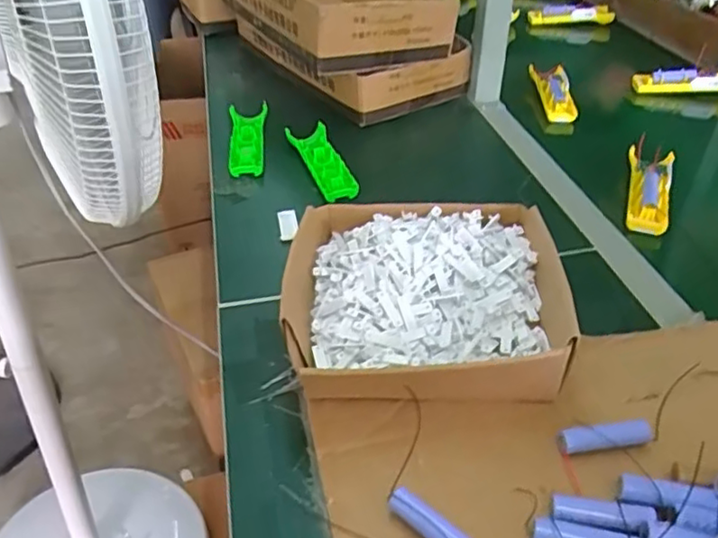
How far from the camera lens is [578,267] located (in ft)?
2.22

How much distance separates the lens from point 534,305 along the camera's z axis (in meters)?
0.58

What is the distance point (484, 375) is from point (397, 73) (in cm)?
54.6

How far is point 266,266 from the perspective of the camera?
2.204 ft

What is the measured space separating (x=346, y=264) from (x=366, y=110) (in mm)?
380

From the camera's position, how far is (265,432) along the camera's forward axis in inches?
20.25

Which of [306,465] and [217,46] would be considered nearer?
[306,465]

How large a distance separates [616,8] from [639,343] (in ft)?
3.43

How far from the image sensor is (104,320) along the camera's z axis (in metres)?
1.75

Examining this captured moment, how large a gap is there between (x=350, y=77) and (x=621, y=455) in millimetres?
593

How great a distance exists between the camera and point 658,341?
1.841ft

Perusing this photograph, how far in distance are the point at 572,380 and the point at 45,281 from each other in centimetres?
153.6

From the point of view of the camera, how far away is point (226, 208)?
760 mm

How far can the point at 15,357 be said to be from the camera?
766 mm

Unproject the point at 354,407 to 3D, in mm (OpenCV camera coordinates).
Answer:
(-4, 112, 517)

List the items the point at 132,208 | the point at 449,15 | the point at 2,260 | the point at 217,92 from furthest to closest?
the point at 217,92, the point at 449,15, the point at 2,260, the point at 132,208

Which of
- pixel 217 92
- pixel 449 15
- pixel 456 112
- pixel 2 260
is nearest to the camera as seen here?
pixel 2 260

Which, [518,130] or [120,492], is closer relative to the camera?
[518,130]

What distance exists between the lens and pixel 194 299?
4.747 ft

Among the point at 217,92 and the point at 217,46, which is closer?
the point at 217,92

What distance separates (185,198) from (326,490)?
133.0 centimetres

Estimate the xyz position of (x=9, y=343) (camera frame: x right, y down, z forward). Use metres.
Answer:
(-0.412, 0.088, 0.754)

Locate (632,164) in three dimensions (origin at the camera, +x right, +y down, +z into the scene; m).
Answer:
(0.340, -0.129, 0.794)
